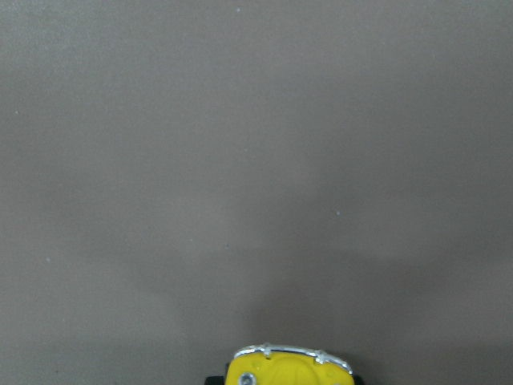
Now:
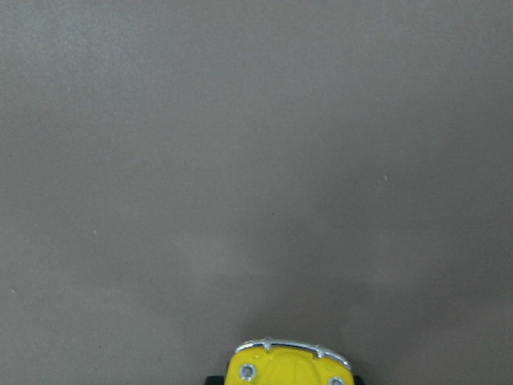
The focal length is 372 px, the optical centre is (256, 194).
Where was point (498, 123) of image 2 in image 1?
[449, 160]
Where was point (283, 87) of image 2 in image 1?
[240, 117]
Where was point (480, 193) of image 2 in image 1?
[427, 228]
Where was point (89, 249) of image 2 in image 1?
[42, 275]
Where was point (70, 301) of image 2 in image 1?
[24, 326]
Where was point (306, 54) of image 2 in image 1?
[264, 84]
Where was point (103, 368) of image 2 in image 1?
out of view
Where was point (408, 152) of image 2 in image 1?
[361, 187]
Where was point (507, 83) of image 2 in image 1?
[460, 122]
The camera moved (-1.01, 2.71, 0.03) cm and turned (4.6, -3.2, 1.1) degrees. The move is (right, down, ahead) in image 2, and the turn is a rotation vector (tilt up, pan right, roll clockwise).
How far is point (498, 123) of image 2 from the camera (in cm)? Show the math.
In image 1: (449, 160)
Lens distortion: small
Without the rotation = (449, 160) rotated by (-4.6, 3.2, -1.1) degrees = (475, 185)
Disparity in y = 185 - 123 = 62 px
Pixels from centre = 185 - 194 = -9 px
Depth = (focal length × move down - pixels from centre × move ahead) / disparity = (372 × 2.71 - (-9) × 0.03) / 62 = (1008.12 - (-0.27)) / 62 = 1008.39 / 62 = 16.3 cm
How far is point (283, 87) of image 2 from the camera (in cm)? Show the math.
In image 1: (240, 117)
Lens distortion: small
Without the rotation = (240, 117) rotated by (-4.6, 3.2, -1.1) degrees = (260, 148)
Disparity in y = 148 - 87 = 61 px
Pixels from centre = 148 - 194 = -46 px
Depth = (focal length × move down - pixels from centre × move ahead) / disparity = (372 × 2.71 - (-46) × 0.03) / 61 = (1008.12 - (-1.38)) / 61 = 1009.5 / 61 = 16.5 cm
